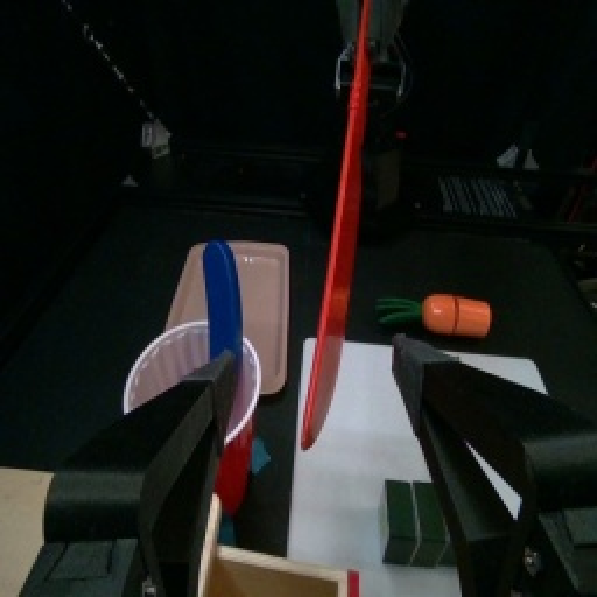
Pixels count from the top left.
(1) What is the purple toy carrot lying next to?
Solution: The toy carrot is orange rather than purple, and it lies just beyond the white board.
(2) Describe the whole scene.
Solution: A gripper's two black fingers reach over a dark work surface, with a long red object standing upright in view between them. On the surface are a pinkish tray, a white cup with a blue object sticking up by it, a toy carrot with a green top, and a white board with dark green blocks on it. Part of a wooden box shows at the bottom, and the background is mostly dark.
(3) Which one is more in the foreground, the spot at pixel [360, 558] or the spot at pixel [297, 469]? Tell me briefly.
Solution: I'd say the spot at pixel [360, 558].
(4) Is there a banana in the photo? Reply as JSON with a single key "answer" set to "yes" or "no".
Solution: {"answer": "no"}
